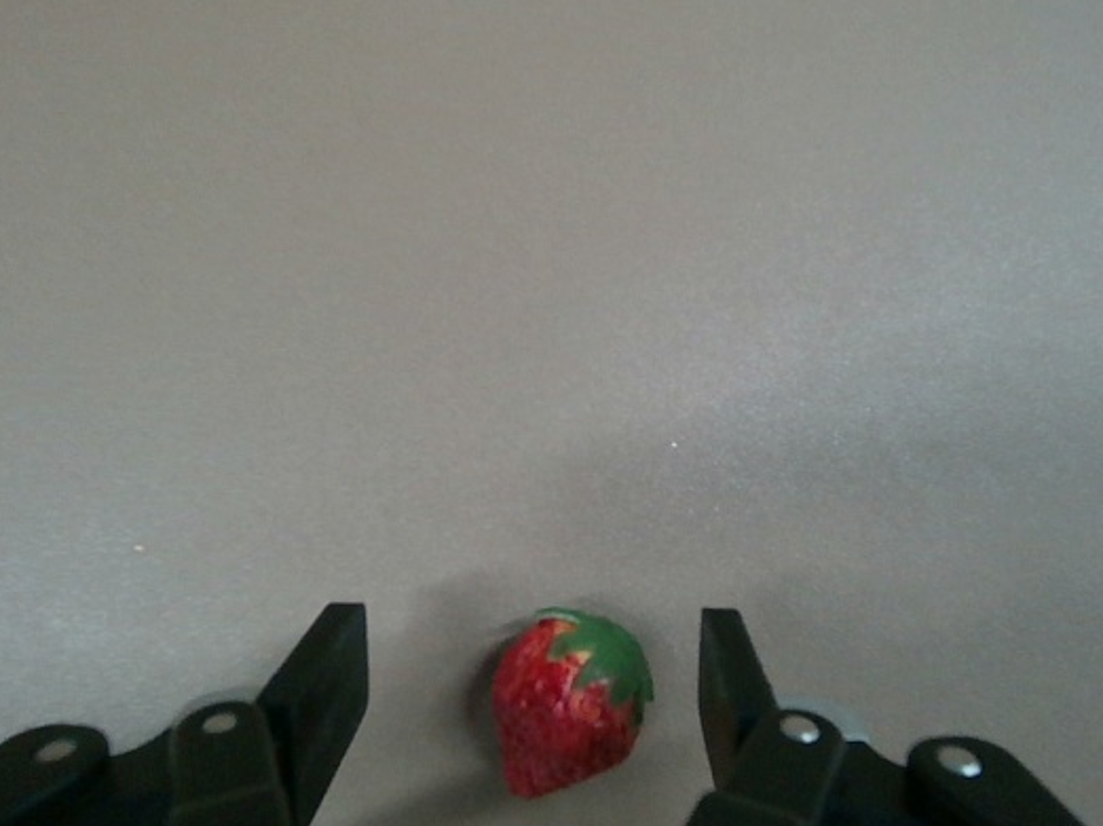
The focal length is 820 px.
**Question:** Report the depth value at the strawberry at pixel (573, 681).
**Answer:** Close to 15.5 cm.

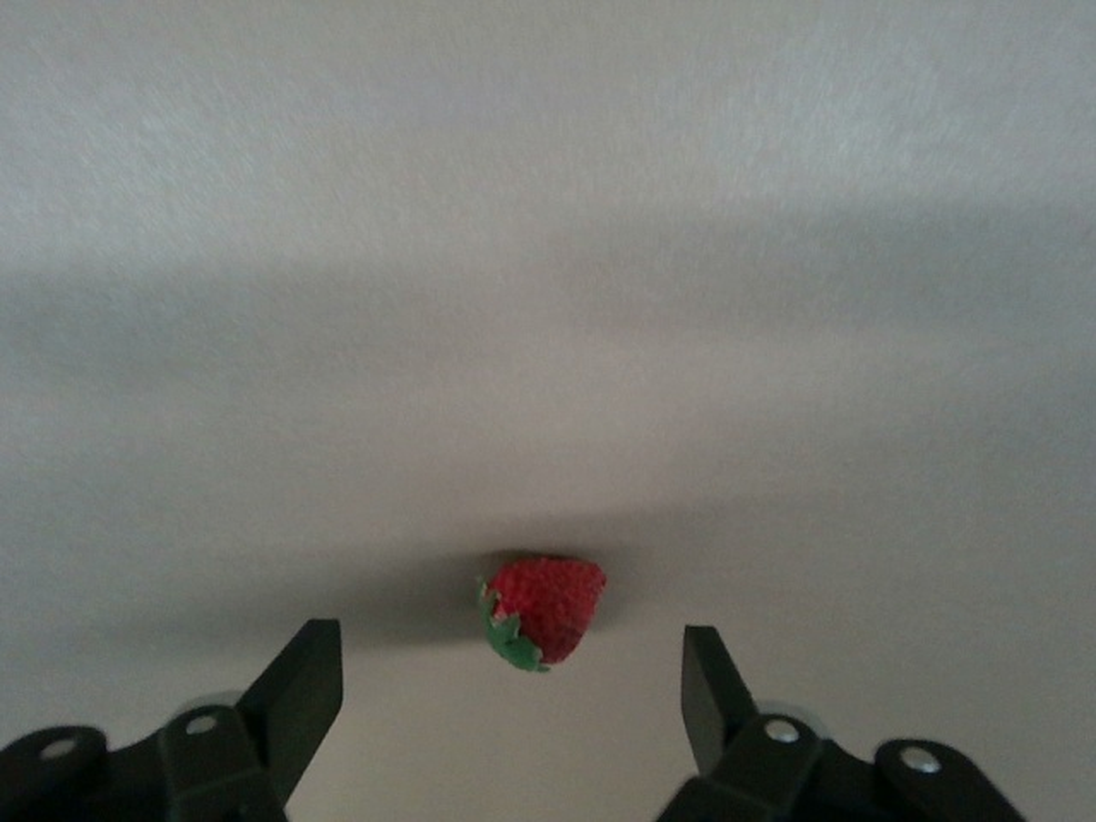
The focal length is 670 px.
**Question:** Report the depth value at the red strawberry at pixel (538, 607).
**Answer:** Close to 17.6 cm.

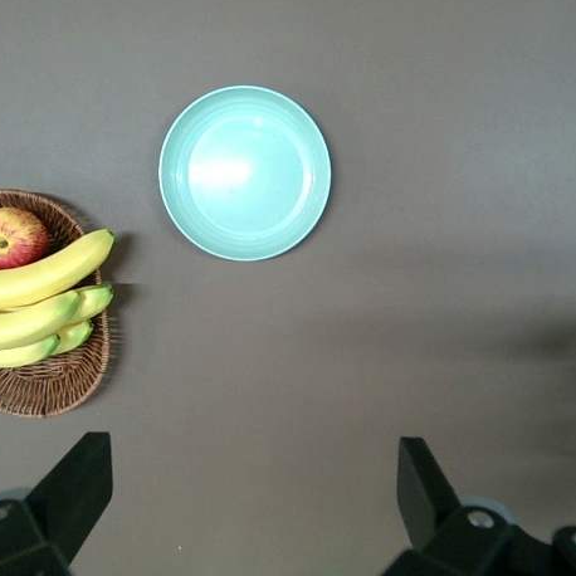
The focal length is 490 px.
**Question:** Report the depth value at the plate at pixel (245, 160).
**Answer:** Close to 57.7 cm.

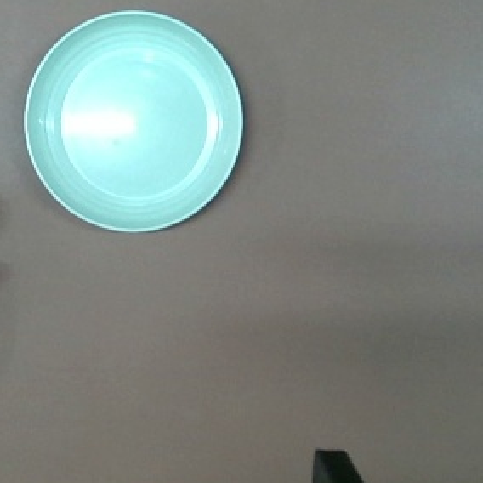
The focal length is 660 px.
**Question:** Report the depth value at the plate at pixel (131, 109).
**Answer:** Close to 61.4 cm.

